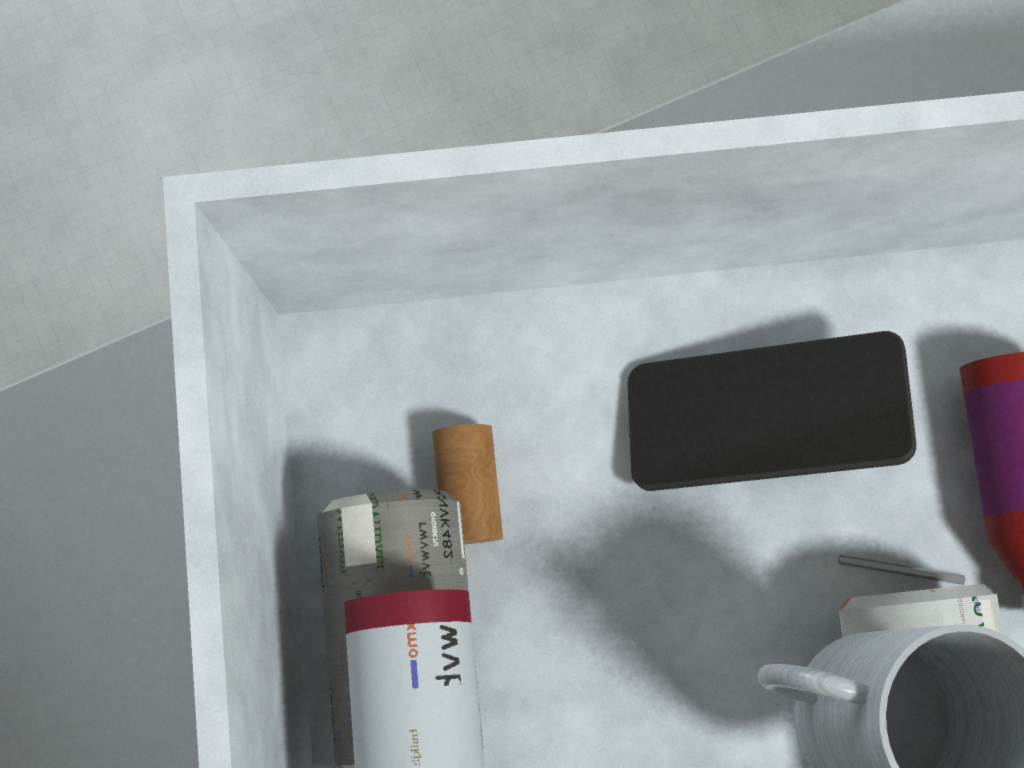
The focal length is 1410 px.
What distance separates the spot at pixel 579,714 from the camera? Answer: About 78.3cm
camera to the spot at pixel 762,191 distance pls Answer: About 68.1cm
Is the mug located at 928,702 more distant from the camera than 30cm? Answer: Yep
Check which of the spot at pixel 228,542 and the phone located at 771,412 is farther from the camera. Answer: The phone located at 771,412
